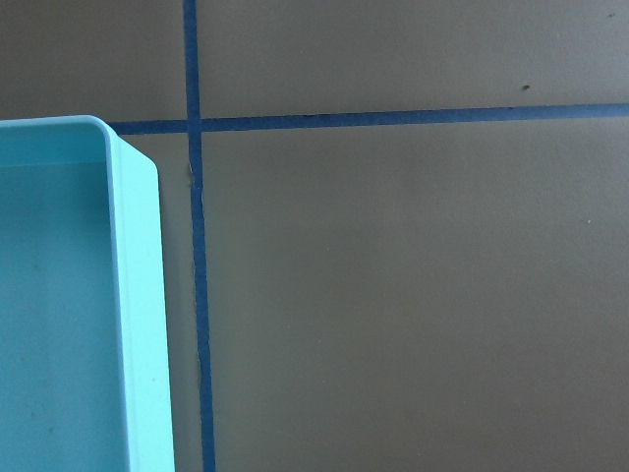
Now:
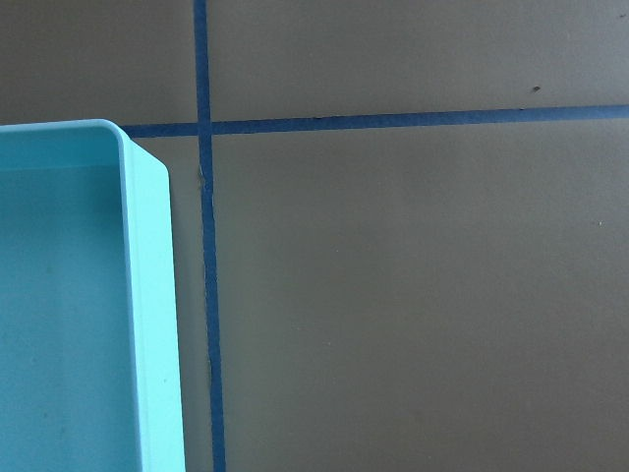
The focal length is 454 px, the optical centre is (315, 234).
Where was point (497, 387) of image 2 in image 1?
[487, 385]
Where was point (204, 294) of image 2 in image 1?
[194, 292]
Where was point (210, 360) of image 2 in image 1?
[200, 358]
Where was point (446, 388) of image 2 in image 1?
[436, 386]
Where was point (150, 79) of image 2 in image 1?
[139, 75]
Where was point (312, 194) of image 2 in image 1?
[302, 192]
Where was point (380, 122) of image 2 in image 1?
[371, 120]
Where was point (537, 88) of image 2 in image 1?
[526, 87]
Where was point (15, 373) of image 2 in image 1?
[1, 372]
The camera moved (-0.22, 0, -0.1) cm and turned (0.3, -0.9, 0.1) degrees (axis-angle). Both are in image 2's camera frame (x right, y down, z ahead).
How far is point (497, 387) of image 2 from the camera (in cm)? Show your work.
Same point in image 1: (487, 385)
Lens distortion: small
Without the rotation = (487, 385) rotated by (-0.3, 0.9, -0.1) degrees = (496, 388)
Parallax in x = 496 − 497 = -1 px, too small to triangulate
Estimated depth ≈ 36.7 cm
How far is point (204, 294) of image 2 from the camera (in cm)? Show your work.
Same point in image 1: (194, 292)
Lens distortion: small
Without the rotation = (194, 292) rotated by (-0.3, 0.9, -0.1) degrees = (202, 294)
Parallax in x = 202 − 204 = -2 px, too small to triangulate
Estimated depth ≈ 36.5 cm
